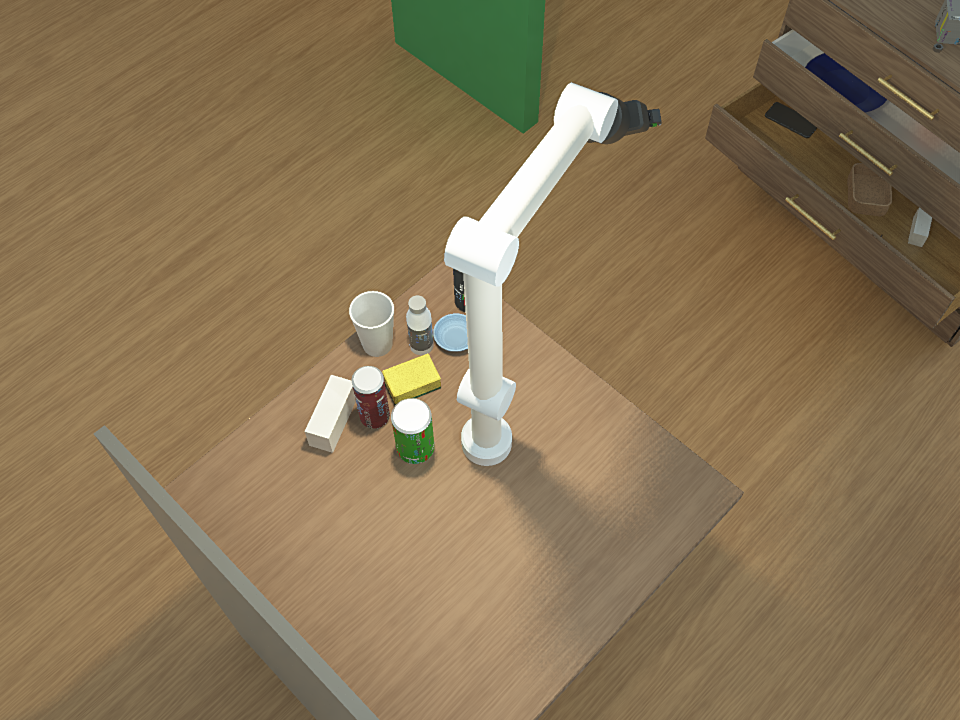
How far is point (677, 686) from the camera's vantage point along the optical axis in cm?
237.5

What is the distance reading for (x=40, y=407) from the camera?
9.062ft

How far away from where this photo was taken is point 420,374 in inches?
71.26

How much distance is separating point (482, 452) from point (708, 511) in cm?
38.9

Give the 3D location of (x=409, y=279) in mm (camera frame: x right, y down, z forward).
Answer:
(-204, -232, 2969)

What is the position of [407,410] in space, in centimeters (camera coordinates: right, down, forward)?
(-11.8, 8.2, 167.7)

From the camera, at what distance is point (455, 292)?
1883 millimetres

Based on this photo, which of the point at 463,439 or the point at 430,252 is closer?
the point at 463,439

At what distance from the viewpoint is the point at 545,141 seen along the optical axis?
4.635ft

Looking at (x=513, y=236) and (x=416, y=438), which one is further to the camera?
(x=416, y=438)

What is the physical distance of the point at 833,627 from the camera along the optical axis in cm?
244.3

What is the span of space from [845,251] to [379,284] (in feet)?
4.163

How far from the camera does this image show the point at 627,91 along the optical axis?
10.980 feet

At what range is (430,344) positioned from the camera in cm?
185.7

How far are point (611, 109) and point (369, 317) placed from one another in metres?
0.613

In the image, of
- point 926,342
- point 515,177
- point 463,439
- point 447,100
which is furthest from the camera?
point 447,100

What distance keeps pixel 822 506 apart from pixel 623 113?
143.1 cm

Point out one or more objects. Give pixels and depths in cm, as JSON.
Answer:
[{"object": "can", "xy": [371, 397], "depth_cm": 169.7}, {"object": "bowl", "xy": [451, 332], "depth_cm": 189.3}]
